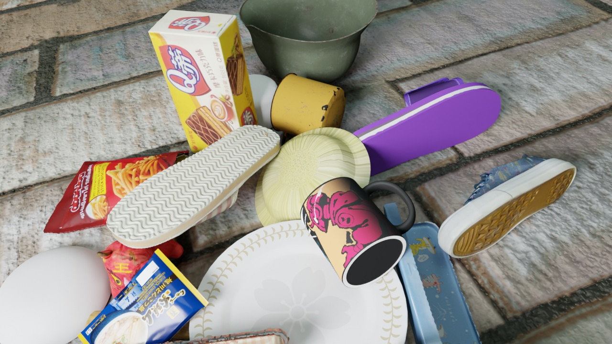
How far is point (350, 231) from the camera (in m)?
0.46
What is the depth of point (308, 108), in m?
0.68
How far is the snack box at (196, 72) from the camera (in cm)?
67.1
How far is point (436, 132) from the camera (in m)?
0.65
